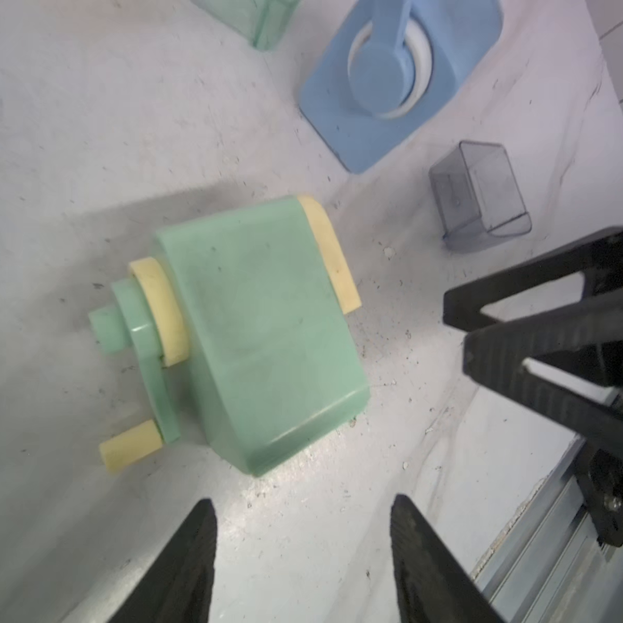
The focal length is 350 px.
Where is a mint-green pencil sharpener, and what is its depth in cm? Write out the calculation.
Location: (258, 334)
Edges: (214, 215), (240, 470)
Size in the image = √((240 - 214)² + (470 - 215)²) = 256 px
Real size ≈ 7.2 cm
Depth = focal length · real size / size in the image = 350 · 7.2 / 256 = 9.8 cm
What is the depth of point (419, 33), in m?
0.129
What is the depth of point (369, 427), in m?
0.186
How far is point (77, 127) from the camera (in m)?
0.136
